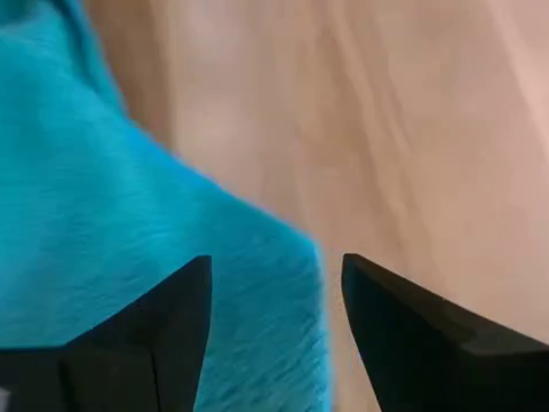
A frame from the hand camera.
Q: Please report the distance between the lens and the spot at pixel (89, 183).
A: The camera is 4.9 in from the spot at pixel (89, 183).
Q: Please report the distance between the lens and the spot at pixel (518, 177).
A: The camera is 5.3 in from the spot at pixel (518, 177).
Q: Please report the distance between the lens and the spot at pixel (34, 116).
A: The camera is 5.0 in from the spot at pixel (34, 116).
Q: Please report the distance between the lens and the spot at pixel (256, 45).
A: The camera is 5.9 in from the spot at pixel (256, 45).
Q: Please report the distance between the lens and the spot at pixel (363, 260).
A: The camera is 4.1 in from the spot at pixel (363, 260).
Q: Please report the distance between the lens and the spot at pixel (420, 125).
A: The camera is 5.5 in from the spot at pixel (420, 125).
